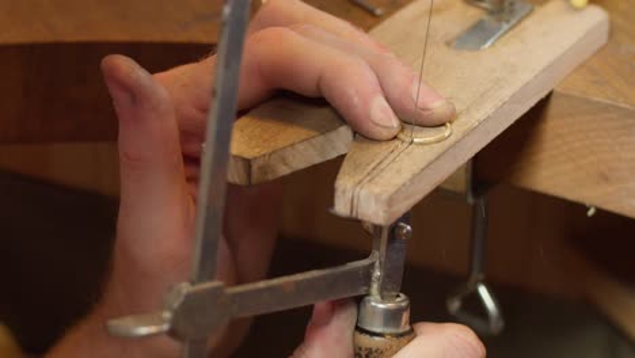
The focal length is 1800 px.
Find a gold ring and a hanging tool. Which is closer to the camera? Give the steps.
Gold ring: pixel (425, 140), depth ~ 69.7 cm
Hanging tool: pixel (478, 275), depth ~ 91.7 cm
Depths: 69.7 < 91.7
Closer to the camera: gold ring
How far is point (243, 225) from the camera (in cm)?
85.1
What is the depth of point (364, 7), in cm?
90.2
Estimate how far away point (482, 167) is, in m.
0.84
